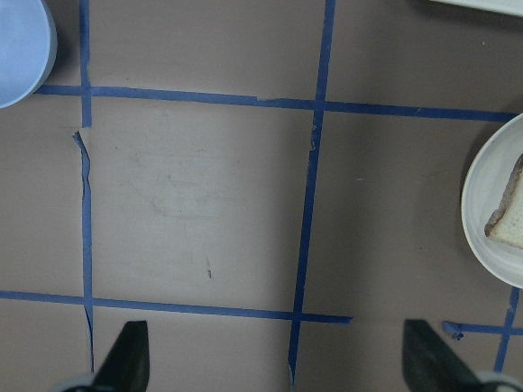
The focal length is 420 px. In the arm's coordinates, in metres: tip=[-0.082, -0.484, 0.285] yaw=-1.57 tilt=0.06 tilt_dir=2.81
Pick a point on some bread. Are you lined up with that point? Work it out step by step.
Bread: at (506, 223)
Where the gripper would land: (258, 189)
Offset right in the picture ≈ 0.252 m
Offset up in the picture ≈ -0.035 m
Picture right, in the arm's axes = (cos(yaw), sin(yaw)) = (cos(-1.57), sin(-1.57)) = (0.001, -1.000)
Picture up, in the arm's axes = (-sin(yaw), cos(yaw)) = (1.000, 0.001)
Move = offset right × picture right + offset up × picture up = 0.252 × (0.001, -1.000) + (-0.035) × (1.000, 0.001) = (-0.035, -0.252) m
Goal = tip + move = (-0.082, -0.484) + (-0.035, -0.252) = (-0.117, -0.736) m
Length of the move = √((-0.035)² + (-0.252)²) = 0.254 m
Lined up (within 0.02 m)? 0.254 ≥ 0.02, so no
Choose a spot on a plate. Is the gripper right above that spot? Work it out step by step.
Plate: at (492, 166)
Where the gripper would land: (258, 189)
Offset right in the picture ≈ 0.241 m
Offset up in the picture ≈ 0.022 m
Picture right, in the arm's axes = (cos(yaw), sin(yaw)) = (cos(-1.57), sin(-1.57)) = (0.001, -1.000)
Picture up, in the arm's axes = (-sin(yaw), cos(yaw)) = (1.000, 0.001)
Move = offset right × picture right + offset up × picture up = 0.241 × (0.001, -1.000) + 0.022 × (1.000, 0.001) = (0.022, -0.241) m
Goal = tip + move = (-0.082, -0.484) + (0.022, -0.241) = (-0.060, -0.725) m
Length of the move = √(0.022² + (-0.241)²) = 0.242 m
Lined up (within 0.02 m)? 0.242 ≥ 0.02, so no
